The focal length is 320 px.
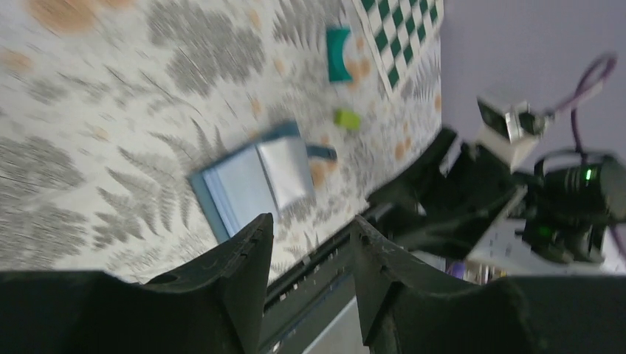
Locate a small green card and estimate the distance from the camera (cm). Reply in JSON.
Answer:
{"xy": [348, 119], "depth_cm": 48.5}

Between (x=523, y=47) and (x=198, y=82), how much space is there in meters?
0.684

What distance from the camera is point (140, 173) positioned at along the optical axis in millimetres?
284

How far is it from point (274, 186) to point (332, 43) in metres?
0.219

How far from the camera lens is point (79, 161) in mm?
248

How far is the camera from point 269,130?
0.388m

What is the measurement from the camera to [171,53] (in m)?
0.291

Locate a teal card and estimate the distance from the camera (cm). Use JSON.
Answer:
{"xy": [339, 53], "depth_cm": 45.3}

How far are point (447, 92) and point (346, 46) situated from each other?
0.423 m

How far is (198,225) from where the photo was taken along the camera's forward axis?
1.096ft

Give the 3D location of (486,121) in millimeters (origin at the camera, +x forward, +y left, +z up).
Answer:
(317, -173, 60)

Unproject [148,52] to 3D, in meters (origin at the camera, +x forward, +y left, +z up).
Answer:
(0.275, 0.146, 0.112)

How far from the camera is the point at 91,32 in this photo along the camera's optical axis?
0.243 m

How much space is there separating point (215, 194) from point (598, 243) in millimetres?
443

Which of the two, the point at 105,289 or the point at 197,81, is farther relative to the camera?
the point at 197,81

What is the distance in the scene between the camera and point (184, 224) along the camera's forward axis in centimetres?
32.3

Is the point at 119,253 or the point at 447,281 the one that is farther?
the point at 119,253

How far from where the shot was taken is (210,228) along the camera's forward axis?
0.345m

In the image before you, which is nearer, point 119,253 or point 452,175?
point 119,253
